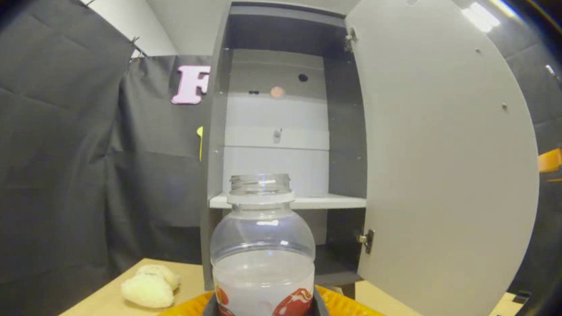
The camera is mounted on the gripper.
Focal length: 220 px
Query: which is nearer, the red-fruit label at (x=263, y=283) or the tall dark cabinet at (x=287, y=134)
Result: The red-fruit label
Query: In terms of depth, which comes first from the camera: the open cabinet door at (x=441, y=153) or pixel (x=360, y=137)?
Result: The open cabinet door at (x=441, y=153)
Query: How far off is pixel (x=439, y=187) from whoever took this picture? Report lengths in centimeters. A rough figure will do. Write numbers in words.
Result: Twenty-seven centimetres
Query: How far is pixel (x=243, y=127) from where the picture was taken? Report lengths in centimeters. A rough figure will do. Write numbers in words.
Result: Seventy-three centimetres
